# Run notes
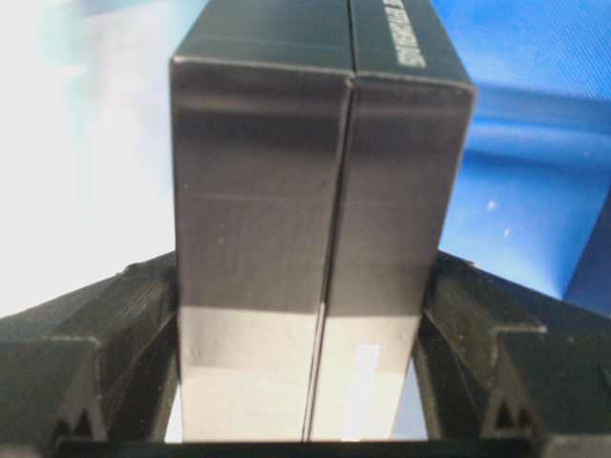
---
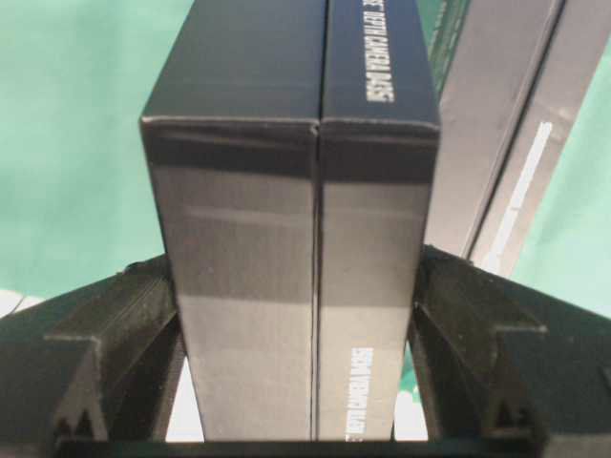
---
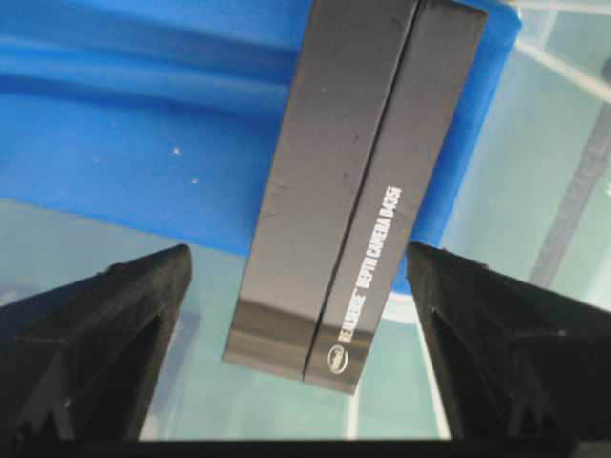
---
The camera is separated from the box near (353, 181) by 206 mm.
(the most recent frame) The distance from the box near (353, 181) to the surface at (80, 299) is 115 mm.
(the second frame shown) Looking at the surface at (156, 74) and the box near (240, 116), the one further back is the surface at (156, 74).
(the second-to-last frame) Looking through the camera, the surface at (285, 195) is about 101 mm away.
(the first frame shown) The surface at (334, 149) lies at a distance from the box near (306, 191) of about 9 mm.
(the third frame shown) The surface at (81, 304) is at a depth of 108 mm.
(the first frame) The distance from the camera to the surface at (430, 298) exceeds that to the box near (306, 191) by 27 mm.
